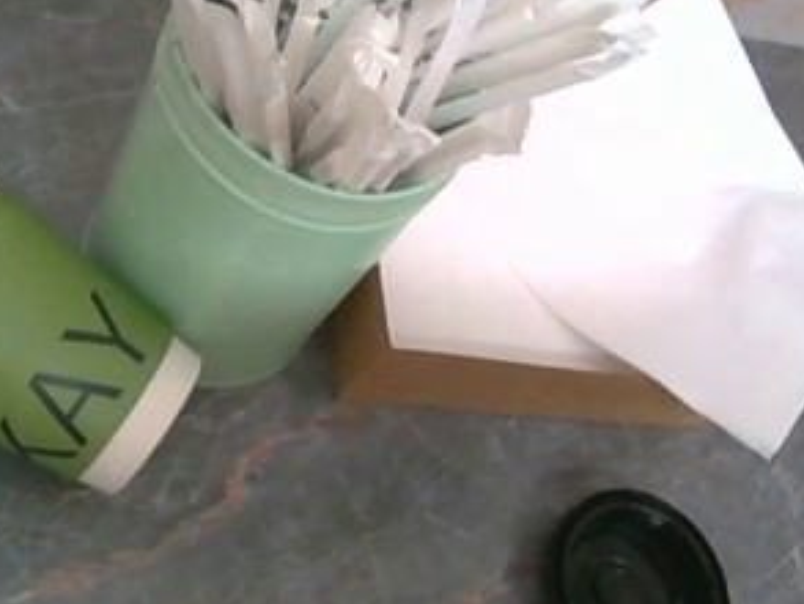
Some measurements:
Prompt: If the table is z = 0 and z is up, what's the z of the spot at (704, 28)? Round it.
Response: approximately 9 centimeters

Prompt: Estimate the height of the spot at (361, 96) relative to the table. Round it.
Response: approximately 21 centimeters

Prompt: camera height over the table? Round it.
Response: approximately 41 centimeters

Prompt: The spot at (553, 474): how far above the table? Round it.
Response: approximately 0 centimeters

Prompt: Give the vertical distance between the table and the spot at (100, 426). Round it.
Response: approximately 6 centimeters

